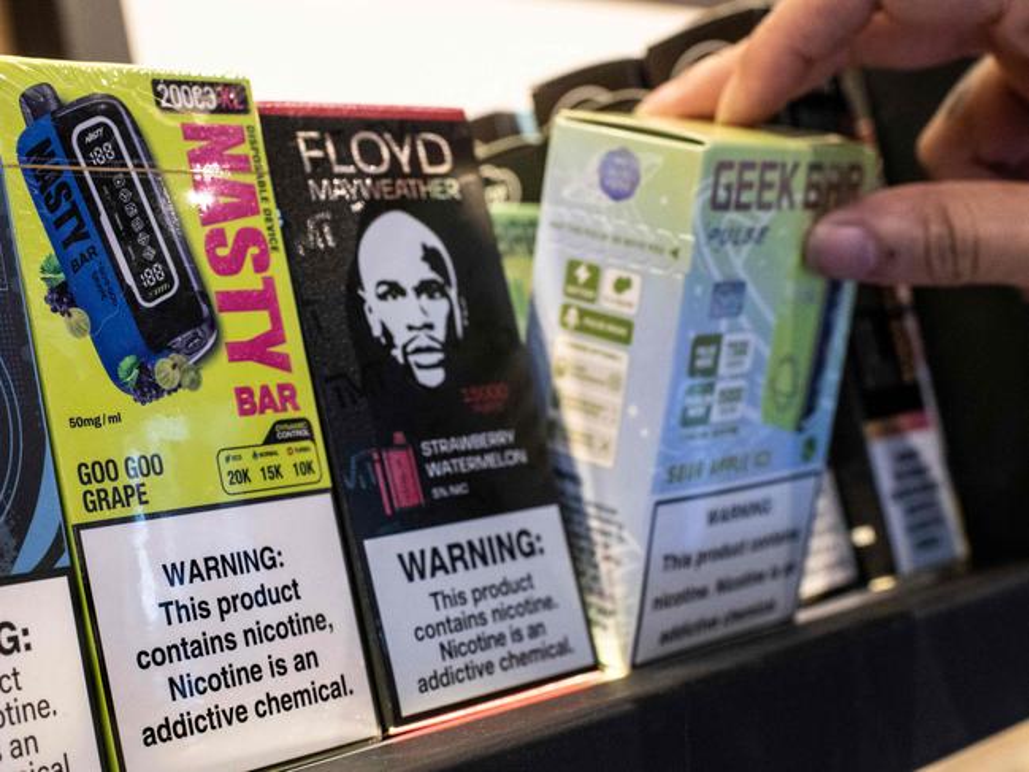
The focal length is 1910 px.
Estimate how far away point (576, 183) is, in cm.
39.1
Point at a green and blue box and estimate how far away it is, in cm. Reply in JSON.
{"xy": [687, 365], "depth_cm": 38.3}
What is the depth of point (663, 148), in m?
0.38
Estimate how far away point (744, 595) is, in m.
0.40
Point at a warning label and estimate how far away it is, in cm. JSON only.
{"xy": [478, 607], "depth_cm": 35.3}
